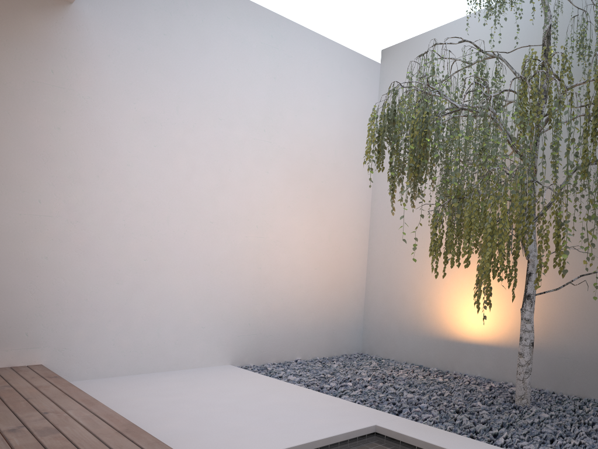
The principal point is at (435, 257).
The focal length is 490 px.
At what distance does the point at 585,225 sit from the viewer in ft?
12.4

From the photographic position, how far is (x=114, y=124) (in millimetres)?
3572

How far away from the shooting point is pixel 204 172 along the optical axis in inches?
160

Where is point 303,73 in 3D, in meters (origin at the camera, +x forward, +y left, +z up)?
(4.77, 1.33, 1.79)

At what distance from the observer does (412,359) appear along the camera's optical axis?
16.0 feet

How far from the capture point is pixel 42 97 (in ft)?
10.7

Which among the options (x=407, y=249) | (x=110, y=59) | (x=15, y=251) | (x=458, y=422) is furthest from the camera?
(x=407, y=249)

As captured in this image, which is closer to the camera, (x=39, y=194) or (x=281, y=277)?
(x=39, y=194)

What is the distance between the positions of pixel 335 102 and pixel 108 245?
2.49 meters

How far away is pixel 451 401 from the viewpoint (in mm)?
3459

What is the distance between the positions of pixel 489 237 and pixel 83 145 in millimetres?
3032

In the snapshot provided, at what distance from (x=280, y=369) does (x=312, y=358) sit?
2.12 ft

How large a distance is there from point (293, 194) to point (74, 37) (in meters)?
1.97

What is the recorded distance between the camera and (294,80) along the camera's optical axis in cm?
469

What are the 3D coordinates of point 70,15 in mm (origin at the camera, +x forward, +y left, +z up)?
(3366, 2547, 1659)

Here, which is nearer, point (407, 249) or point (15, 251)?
point (15, 251)

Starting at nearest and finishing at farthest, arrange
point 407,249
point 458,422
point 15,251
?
point 458,422, point 15,251, point 407,249

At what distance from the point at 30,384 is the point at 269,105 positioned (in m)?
2.83

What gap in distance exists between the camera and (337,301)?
512 centimetres

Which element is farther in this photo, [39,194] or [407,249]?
[407,249]

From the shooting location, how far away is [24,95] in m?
3.19

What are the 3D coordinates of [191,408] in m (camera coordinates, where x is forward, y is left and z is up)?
(2.88, 1.42, -0.88)

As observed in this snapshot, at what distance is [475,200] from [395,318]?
9.17 ft
